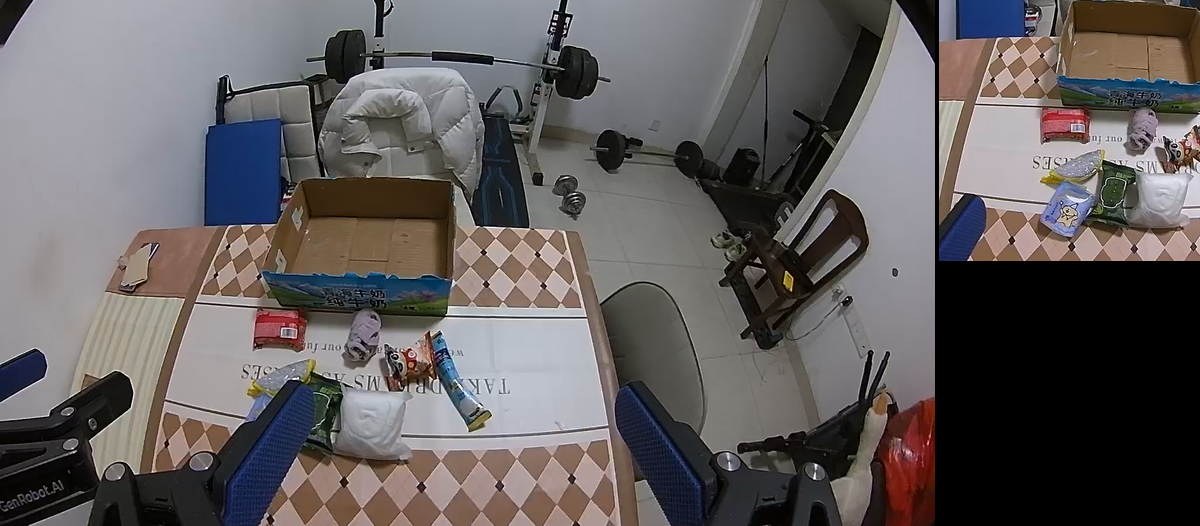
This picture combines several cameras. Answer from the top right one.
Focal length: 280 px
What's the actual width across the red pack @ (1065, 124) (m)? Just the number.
0.066
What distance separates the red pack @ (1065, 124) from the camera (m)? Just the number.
0.584
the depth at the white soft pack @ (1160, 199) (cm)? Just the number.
49.2
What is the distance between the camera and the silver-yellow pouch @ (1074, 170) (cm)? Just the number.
54.7
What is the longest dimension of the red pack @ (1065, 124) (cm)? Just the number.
10.3
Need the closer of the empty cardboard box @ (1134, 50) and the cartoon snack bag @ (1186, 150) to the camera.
cartoon snack bag
